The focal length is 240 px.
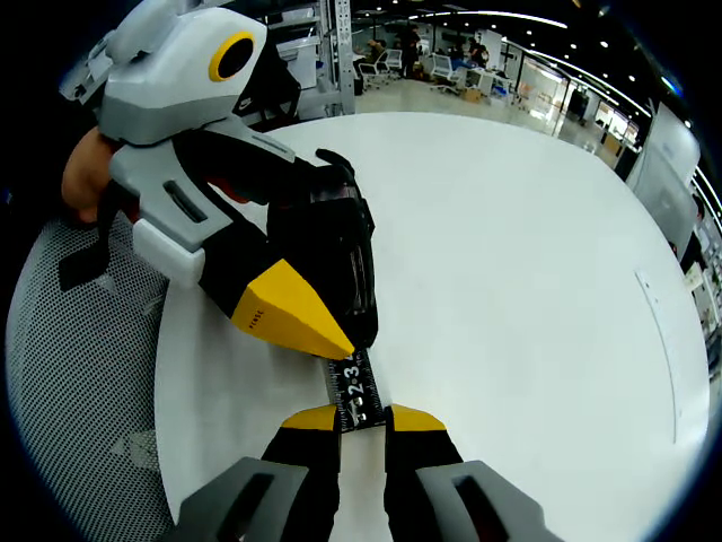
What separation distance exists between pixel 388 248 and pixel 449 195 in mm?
102

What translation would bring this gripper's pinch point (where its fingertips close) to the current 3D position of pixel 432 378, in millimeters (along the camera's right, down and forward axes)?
(38, -6, 9)

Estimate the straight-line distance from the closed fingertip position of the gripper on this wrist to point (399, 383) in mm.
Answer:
20

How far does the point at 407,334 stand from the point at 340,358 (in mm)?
61

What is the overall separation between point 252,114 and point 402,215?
0.834m

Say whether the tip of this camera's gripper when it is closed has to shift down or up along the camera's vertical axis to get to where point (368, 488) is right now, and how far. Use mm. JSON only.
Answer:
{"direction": "down", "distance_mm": 53}

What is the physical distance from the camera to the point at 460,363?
0.139m

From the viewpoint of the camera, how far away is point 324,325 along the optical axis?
0.095 meters

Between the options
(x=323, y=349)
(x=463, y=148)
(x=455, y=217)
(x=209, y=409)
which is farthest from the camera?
(x=463, y=148)

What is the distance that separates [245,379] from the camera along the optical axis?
0.135 metres

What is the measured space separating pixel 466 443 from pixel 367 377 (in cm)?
7.7

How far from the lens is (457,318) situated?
15.4cm

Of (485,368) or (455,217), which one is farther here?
(455,217)

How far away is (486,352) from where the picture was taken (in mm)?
141

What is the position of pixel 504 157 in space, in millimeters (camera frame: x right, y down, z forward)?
(224, -205, 289)

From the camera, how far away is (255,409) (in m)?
0.125

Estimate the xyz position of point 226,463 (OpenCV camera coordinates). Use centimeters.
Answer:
(-8.8, 11.3, 10.3)

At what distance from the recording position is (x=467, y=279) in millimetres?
171

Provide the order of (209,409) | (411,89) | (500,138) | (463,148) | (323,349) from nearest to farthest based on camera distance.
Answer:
(323,349) → (209,409) → (463,148) → (500,138) → (411,89)

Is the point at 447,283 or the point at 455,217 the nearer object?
the point at 447,283

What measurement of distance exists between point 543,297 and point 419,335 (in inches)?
4.70

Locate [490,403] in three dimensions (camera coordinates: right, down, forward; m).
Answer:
(0.080, 0.074, 0.123)

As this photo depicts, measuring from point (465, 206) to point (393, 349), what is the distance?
16.4cm

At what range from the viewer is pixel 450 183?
0.777ft

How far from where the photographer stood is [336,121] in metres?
0.349

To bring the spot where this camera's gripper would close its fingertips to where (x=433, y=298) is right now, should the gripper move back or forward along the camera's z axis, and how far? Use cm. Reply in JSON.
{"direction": "forward", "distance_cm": 3.8}

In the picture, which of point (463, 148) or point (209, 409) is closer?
point (209, 409)
